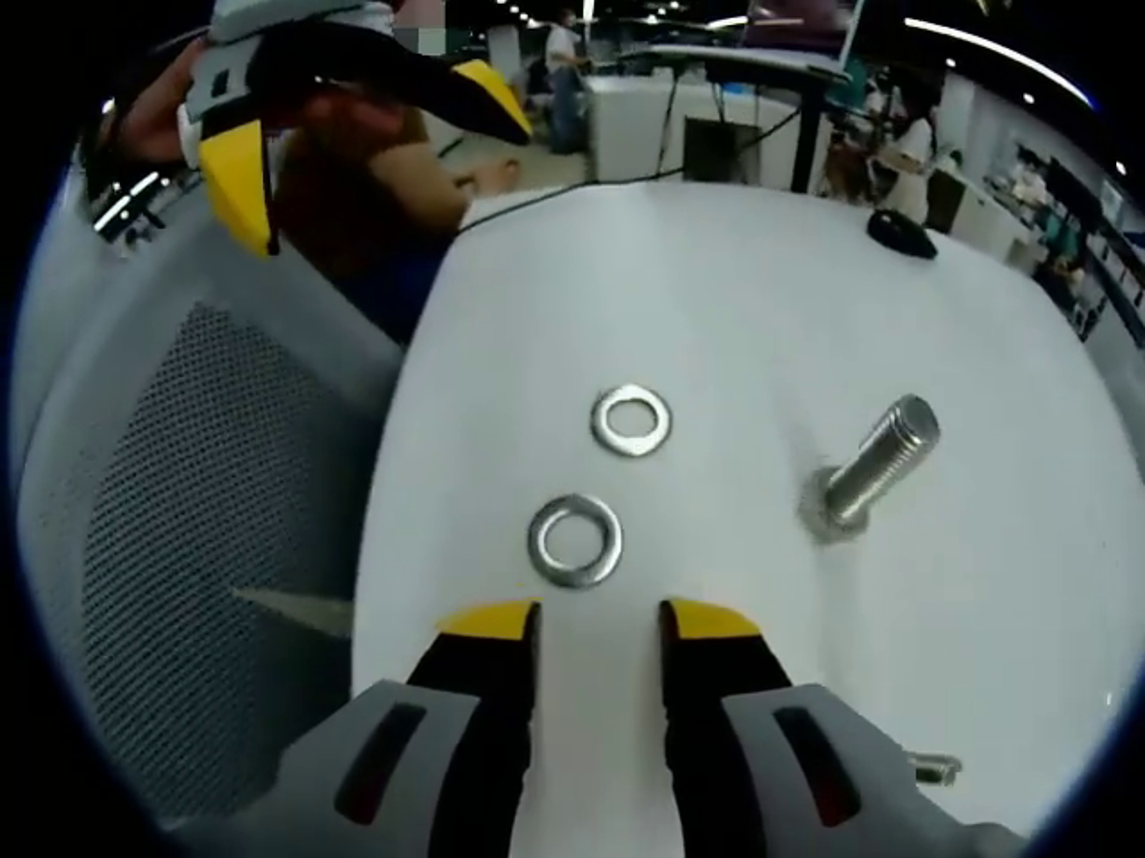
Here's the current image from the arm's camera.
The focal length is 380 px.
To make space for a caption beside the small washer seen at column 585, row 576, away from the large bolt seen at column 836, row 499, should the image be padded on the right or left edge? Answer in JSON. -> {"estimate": "left"}
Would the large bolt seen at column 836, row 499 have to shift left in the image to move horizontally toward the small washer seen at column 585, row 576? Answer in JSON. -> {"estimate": "yes"}
